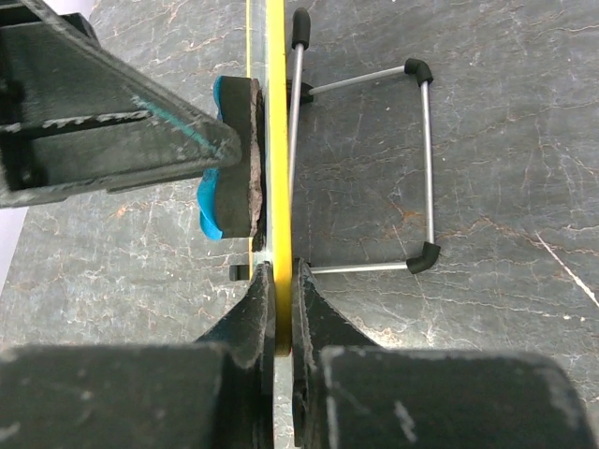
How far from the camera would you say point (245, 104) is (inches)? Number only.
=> 7.4
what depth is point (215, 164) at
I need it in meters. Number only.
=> 0.154
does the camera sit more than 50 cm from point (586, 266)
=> No.
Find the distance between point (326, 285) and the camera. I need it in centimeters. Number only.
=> 31.3
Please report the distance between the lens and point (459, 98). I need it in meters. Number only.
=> 0.285
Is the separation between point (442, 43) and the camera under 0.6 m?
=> Yes.
